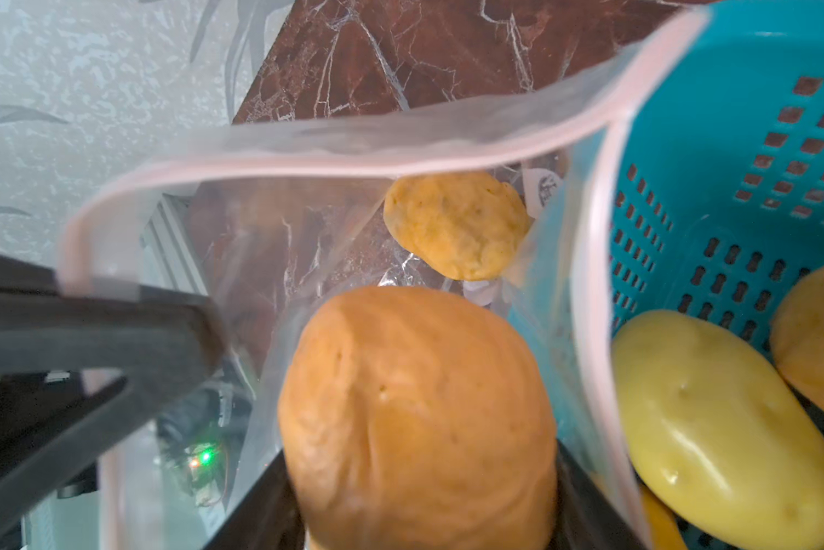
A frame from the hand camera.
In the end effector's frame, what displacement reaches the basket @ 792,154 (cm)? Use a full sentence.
For the tool tip to get to the basket, move it 14.1 centimetres right, 5.3 centimetres up and 7.8 centimetres forward.

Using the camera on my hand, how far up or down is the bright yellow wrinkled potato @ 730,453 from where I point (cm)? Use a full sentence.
In the gripper frame, the vertical correction needed to align with the bright yellow wrinkled potato @ 730,453 is 3.9 centimetres down.

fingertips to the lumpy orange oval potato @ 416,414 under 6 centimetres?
yes

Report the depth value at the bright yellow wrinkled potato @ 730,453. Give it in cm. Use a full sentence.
Seen from the camera, the bright yellow wrinkled potato @ 730,453 lies at a depth of 13.6 centimetres.

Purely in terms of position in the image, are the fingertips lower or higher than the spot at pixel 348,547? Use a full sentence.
In the image, the fingertips appear higher than the spot at pixel 348,547.

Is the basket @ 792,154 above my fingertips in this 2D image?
Yes.

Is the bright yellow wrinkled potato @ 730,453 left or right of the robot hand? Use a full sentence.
To grasp the bright yellow wrinkled potato @ 730,453, the jaws have to slide right.

